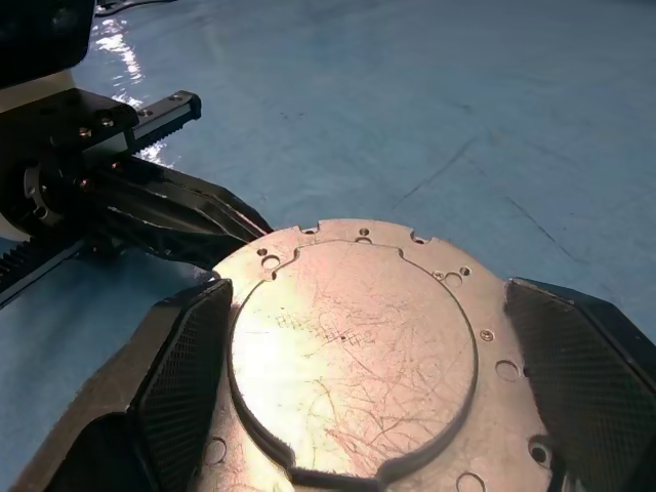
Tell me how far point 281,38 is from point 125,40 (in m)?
0.18

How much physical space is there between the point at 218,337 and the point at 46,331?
0.343 ft

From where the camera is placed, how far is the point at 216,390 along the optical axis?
3.43 inches

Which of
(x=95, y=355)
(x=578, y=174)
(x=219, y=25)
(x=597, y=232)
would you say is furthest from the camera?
(x=219, y=25)

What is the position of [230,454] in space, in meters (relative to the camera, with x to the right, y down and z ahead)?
(-0.018, 0.040, 0.077)

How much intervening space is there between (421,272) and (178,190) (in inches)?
3.51

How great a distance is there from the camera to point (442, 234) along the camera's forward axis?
0.17 metres

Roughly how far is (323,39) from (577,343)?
0.37 metres

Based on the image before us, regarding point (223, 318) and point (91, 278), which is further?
point (91, 278)

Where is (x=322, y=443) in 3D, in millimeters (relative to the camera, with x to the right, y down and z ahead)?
(0, 35, 73)

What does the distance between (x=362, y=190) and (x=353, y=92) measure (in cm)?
11.3

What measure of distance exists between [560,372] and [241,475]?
0.06 meters

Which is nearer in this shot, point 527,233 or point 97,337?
point 97,337

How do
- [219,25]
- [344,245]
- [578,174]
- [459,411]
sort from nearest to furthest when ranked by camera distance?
[459,411]
[344,245]
[578,174]
[219,25]

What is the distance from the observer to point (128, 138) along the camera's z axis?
0.15 metres

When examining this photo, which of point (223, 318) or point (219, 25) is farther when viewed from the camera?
point (219, 25)

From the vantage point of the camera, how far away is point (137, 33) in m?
0.45

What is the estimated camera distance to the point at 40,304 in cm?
16.4

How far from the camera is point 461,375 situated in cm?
8.2

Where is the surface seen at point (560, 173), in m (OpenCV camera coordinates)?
(0.117, -0.037, 0.198)

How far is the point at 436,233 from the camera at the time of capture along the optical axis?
0.18 meters

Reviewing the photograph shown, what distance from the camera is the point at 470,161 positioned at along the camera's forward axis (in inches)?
8.32

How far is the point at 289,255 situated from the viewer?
0.11m
